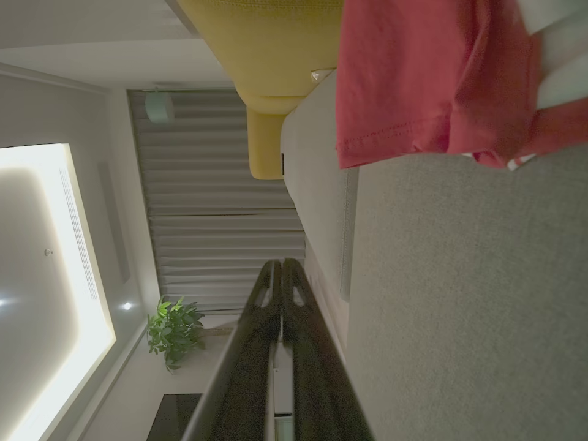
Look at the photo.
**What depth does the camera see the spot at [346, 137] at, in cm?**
~20.4 centimeters

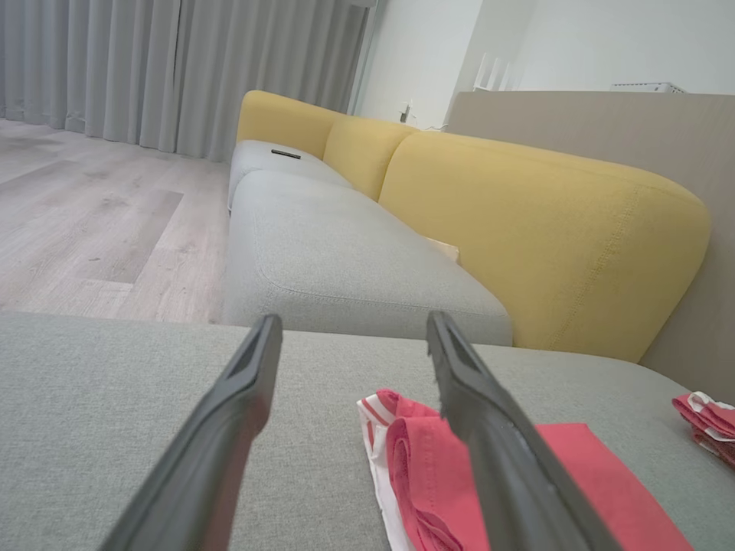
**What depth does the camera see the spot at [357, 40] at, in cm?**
~344.4 centimeters

